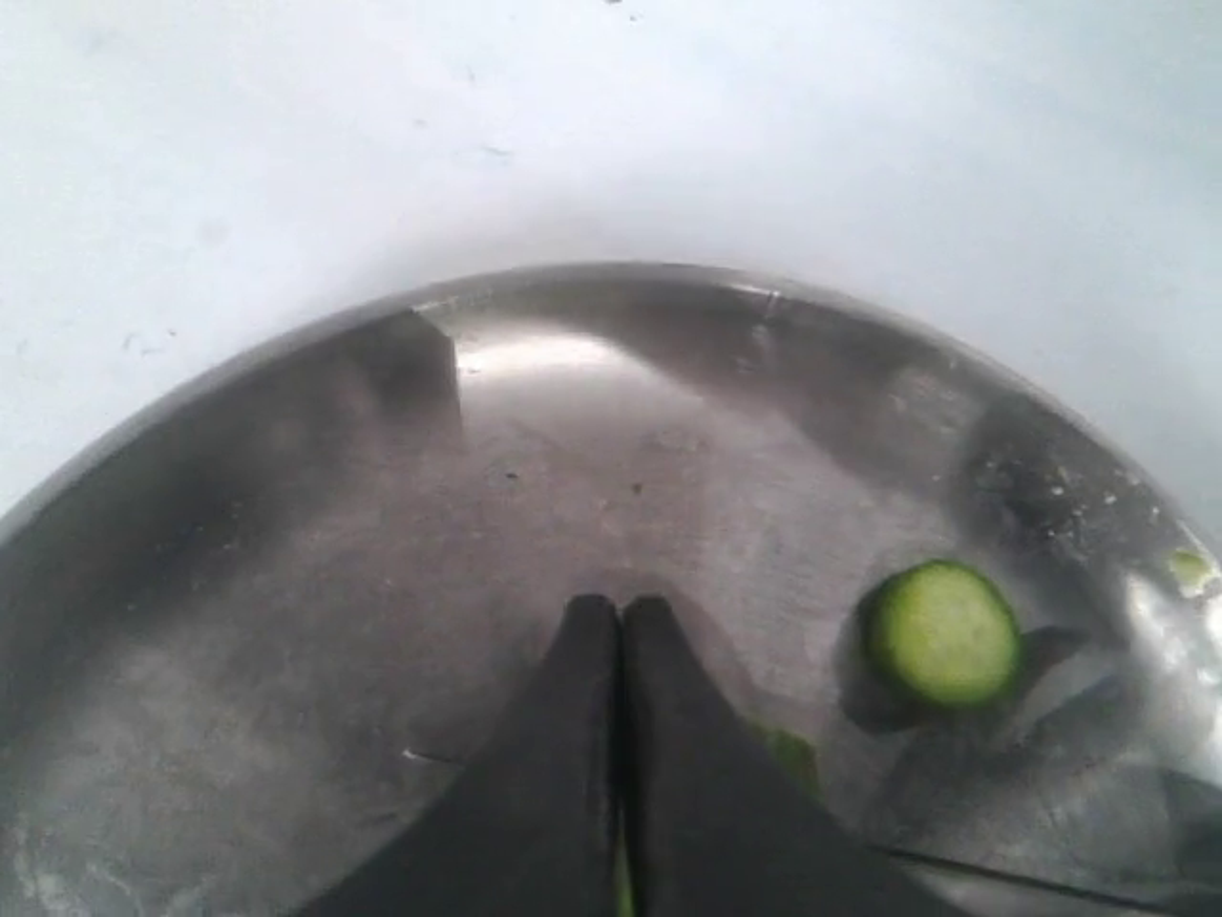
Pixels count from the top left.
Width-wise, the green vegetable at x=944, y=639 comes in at 2.7cm.
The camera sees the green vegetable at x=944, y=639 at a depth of 16.5cm.
